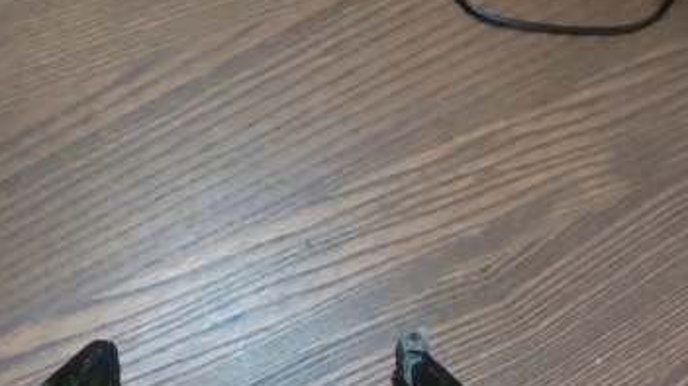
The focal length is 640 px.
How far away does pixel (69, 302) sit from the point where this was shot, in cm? The camera is 31.3 cm from pixel (69, 302).
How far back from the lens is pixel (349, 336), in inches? I'd say 13.2 in.
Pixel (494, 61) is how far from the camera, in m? Roughly 0.414 m from the viewpoint.
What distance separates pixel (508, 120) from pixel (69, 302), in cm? Somewhere around 27.3 cm.
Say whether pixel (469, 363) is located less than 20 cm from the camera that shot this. no
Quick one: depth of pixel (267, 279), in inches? Looks like 13.3 in.
